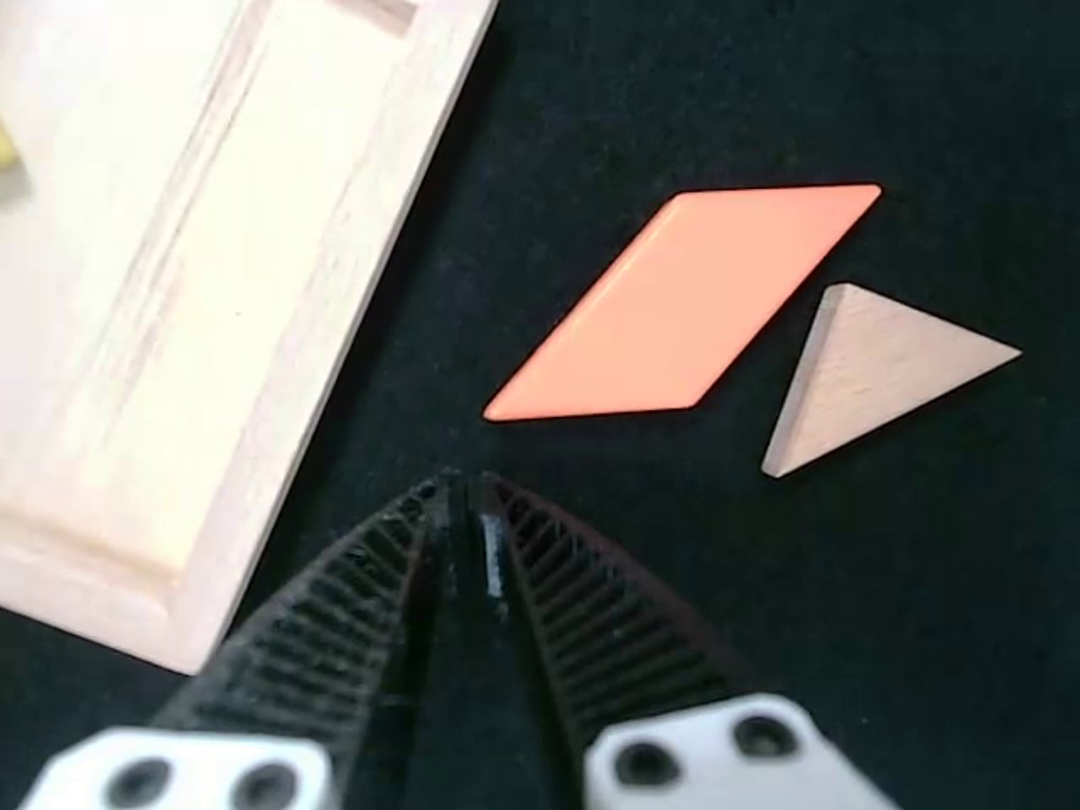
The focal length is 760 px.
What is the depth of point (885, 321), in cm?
13.4
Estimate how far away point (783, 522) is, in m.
0.142
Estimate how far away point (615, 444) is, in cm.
13.8
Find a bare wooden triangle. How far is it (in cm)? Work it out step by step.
Position in the image: (878, 373)
Opposite edges: (829, 288), (895, 419)
Size in the image = √((895 − 829)² + (419 − 288)²) = 147 px
True size ≈ 2.6 cm
Distance = focal length × true size ÷ size in the image = 760 × 2.6 ÷ 147 = 13.4 cm
